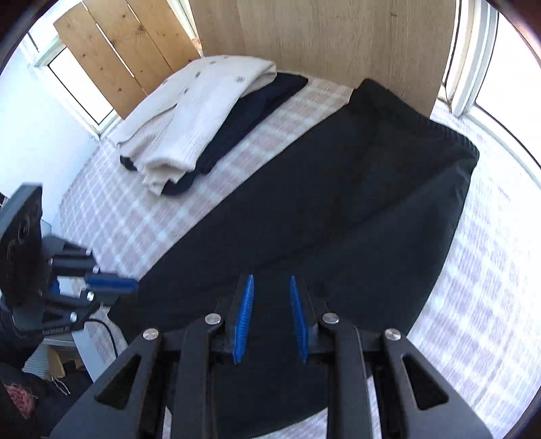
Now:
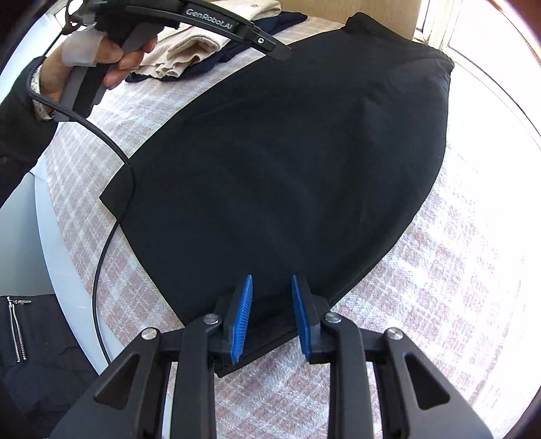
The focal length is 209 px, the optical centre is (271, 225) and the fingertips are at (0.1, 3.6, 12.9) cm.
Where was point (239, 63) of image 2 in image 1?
[219, 181]
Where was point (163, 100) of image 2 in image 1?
[150, 221]
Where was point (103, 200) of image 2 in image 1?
[111, 317]
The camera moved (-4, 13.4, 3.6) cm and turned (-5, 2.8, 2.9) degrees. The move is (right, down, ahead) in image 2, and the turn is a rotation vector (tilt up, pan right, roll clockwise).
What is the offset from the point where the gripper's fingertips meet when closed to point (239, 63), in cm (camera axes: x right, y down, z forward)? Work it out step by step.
Same point in image 1: (219, 181)
Lens distortion: too large to triangulate
Depth ≈ 20.2 cm
Right of the camera ≈ -4.0 cm
Down from the camera ≈ -20.3 cm
Offset = (right, down, depth) - fingertips = (-4.0, -20.3, 20.2) - (0.1, 3.6, 12.9) = (-4.1, -23.9, 7.3) cm
Between the fingers? no
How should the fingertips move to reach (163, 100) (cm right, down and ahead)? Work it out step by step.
Same point in image 1: (150, 221)
Lens distortion: too large to triangulate
Depth ≈ 19.4 cm
Right of the camera ≈ -13.1 cm
Down from the camera ≈ -15.1 cm
Offset = (right, down, depth) - fingertips = (-13.1, -15.1, 19.4) - (0.1, 3.6, 12.9) = (-13.2, -18.7, 6.5) cm
Between the fingers? no
